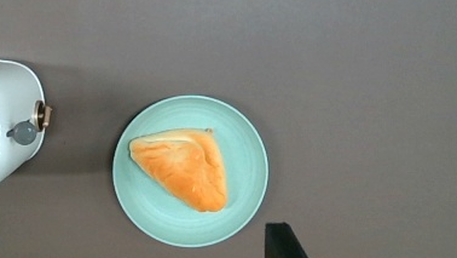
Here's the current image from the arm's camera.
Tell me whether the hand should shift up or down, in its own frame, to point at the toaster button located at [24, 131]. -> To aim directly at the toaster button located at [24, 131], the end effector must shift, in its own frame, down.
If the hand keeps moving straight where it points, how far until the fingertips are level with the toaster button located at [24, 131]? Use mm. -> Ignoring sideways offset, the toaster button located at [24, 131] is ahead of the fingertips along the tool axis by 318 mm.
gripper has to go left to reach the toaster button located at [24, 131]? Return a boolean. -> True
